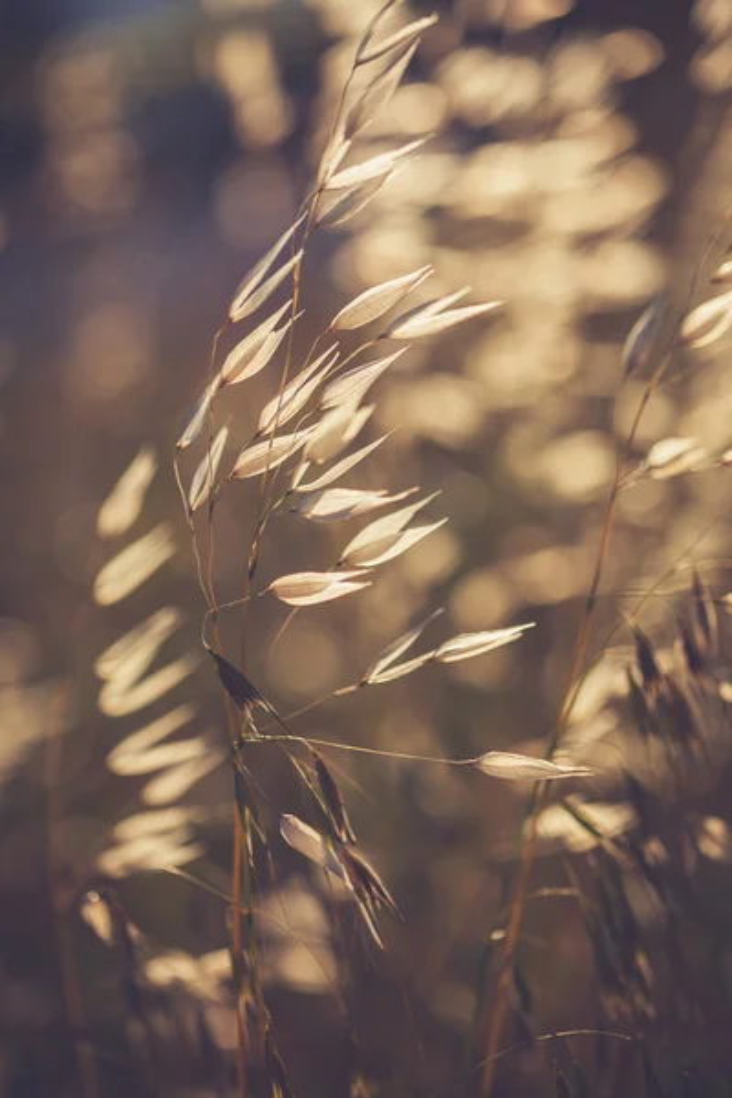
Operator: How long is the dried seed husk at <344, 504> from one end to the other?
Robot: 21 mm
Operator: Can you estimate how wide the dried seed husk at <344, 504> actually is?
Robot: 5 mm
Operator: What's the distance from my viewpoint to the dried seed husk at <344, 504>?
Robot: 277 mm
